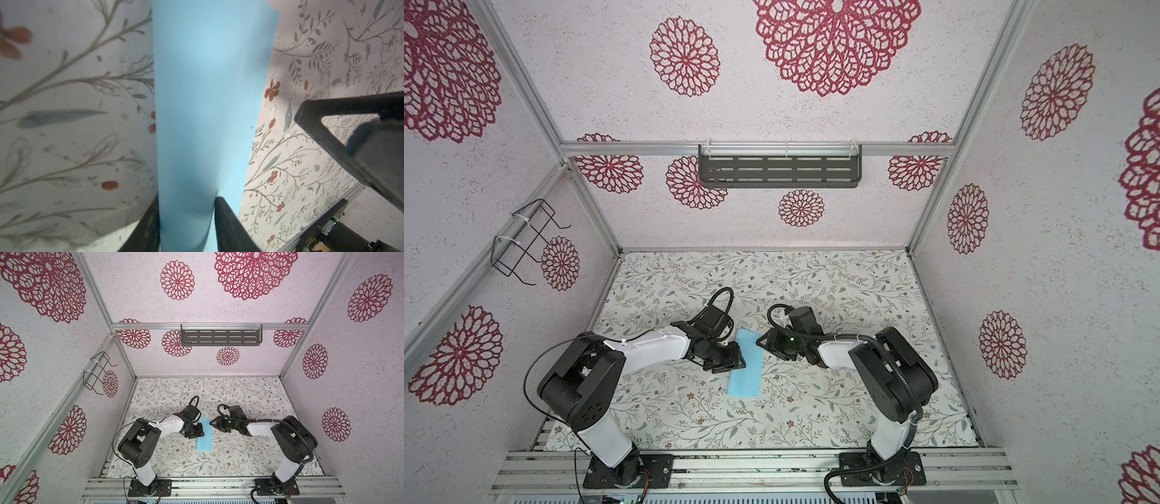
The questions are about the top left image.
How far does the surface at (317, 130) lie from the point of view of this shot? (Unit: inches)
Answer: 3.8 inches
How far does the surface at (127, 178) lie from the point of view of this shot? (Unit: inches)
Answer: 3.2 inches
How far does the surface at (322, 113) lie from the point of view of this shot? (Unit: inches)
Answer: 3.7 inches
How far does the surface at (289, 37) lie from the point of view of this shot? (Unit: inches)
Answer: 4.1 inches
How far does the surface at (263, 204) lie from the point of view of this shot? (Unit: inches)
Answer: 6.8 inches
How far does the surface at (333, 44) lie from the point of view of this shot? (Unit: inches)
Answer: 5.2 inches
Guess how far the surface at (222, 168) is from the lens. (Unit: inches)
Answer: 4.3 inches
